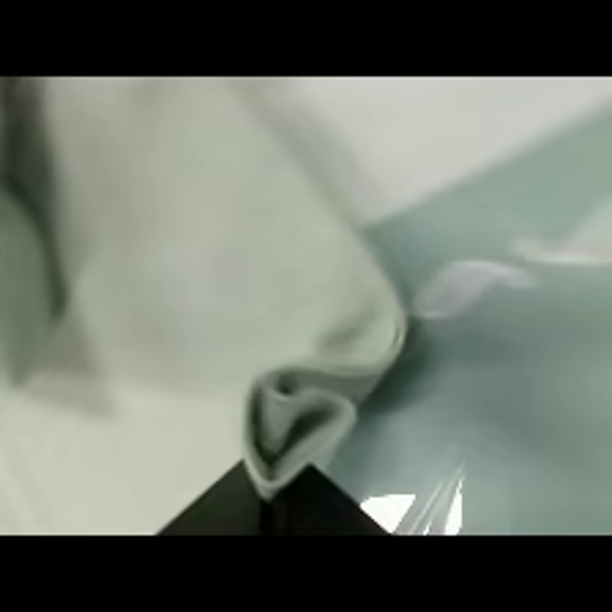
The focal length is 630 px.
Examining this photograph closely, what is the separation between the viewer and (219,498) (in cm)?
15.0

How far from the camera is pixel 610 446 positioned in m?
0.156

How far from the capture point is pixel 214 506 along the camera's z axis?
0.474 feet
